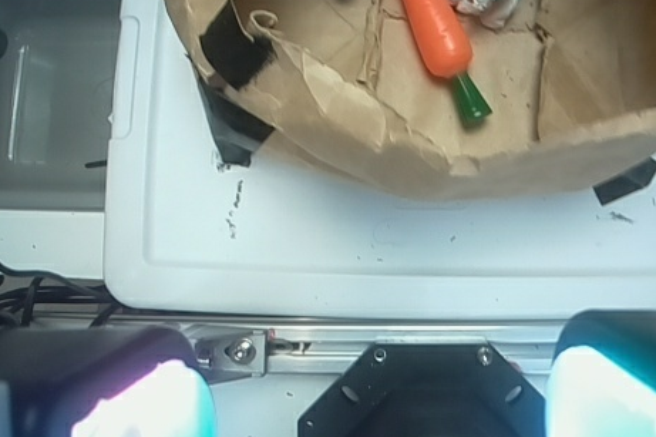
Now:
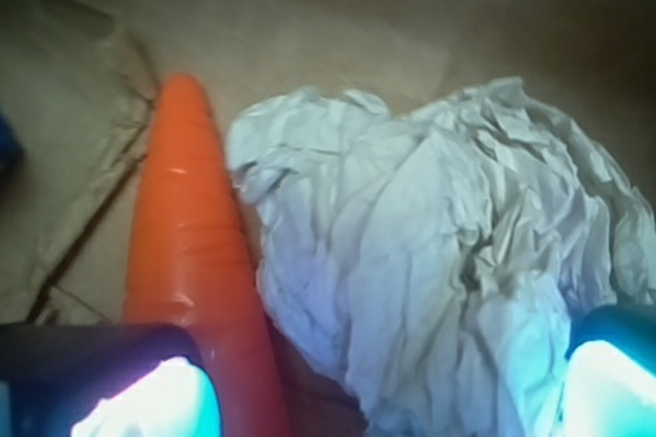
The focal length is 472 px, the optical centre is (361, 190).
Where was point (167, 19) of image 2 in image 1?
out of view
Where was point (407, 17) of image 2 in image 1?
out of view
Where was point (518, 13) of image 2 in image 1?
out of view
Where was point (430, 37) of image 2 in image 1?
out of view
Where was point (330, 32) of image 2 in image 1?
out of view
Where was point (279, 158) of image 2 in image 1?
out of view
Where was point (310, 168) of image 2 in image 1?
out of view
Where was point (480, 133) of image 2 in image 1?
out of view
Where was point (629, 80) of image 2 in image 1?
out of view
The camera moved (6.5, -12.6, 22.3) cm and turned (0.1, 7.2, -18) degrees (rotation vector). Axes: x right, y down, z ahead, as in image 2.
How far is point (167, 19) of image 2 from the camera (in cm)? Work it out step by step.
In image 1: out of view, so can't triangulate
Depth ≈ 8.2 cm
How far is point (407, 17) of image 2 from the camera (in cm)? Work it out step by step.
In image 1: out of view, so can't triangulate
Depth ≈ 8.6 cm
